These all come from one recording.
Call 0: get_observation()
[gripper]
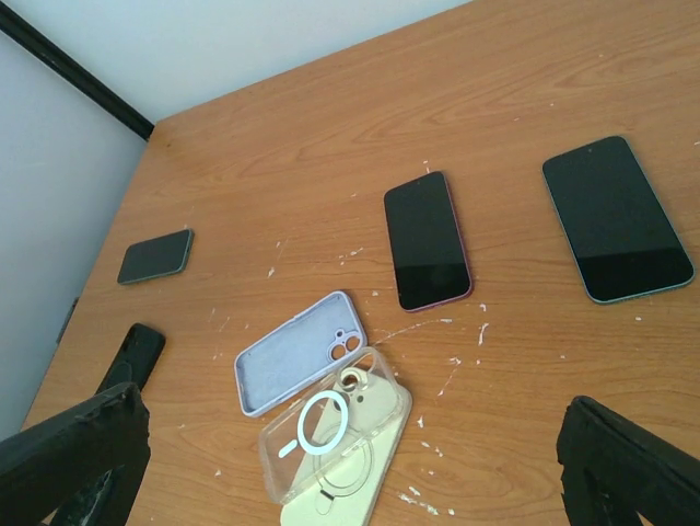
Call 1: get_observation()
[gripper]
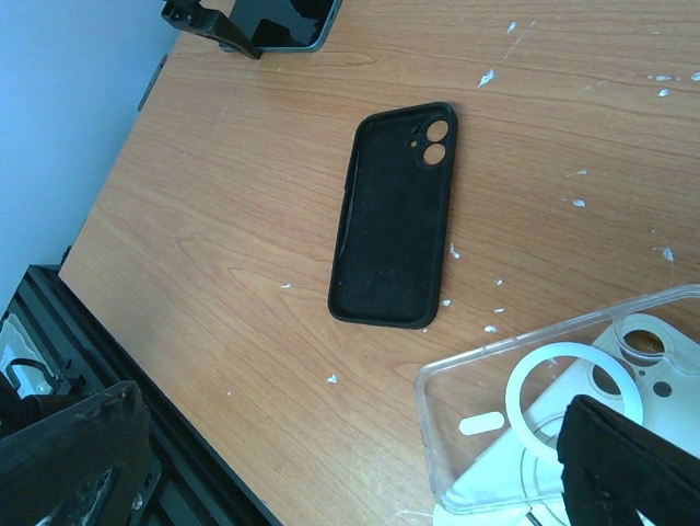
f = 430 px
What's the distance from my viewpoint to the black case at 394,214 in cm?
approximately 28.9 cm
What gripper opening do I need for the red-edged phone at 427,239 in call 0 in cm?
approximately 7.1 cm
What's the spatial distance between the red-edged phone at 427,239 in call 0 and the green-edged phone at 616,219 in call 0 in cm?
approximately 16.1 cm
